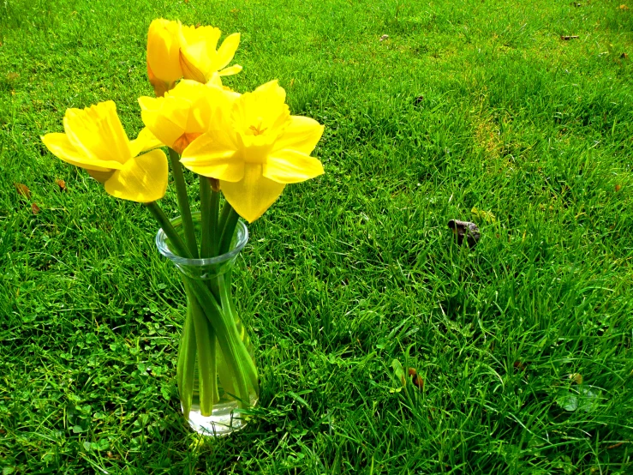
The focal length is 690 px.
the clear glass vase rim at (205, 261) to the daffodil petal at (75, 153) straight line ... 0.11 meters
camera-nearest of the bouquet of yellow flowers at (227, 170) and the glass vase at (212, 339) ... the bouquet of yellow flowers
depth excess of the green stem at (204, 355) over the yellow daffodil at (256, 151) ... 0.11 meters
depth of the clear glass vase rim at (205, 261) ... 0.46 meters
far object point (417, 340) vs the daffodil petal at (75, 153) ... point (417, 340)
